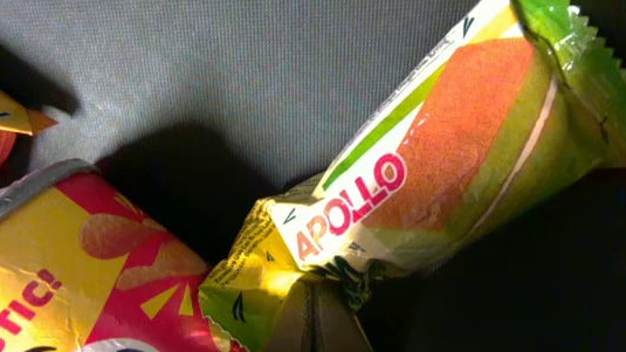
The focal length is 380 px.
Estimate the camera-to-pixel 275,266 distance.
93 mm
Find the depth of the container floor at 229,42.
102 mm
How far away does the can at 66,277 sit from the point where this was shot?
75 mm
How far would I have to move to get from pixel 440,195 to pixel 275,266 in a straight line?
42 mm
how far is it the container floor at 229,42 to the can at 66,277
68 mm
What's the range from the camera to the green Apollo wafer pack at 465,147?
83 mm
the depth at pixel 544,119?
81 mm
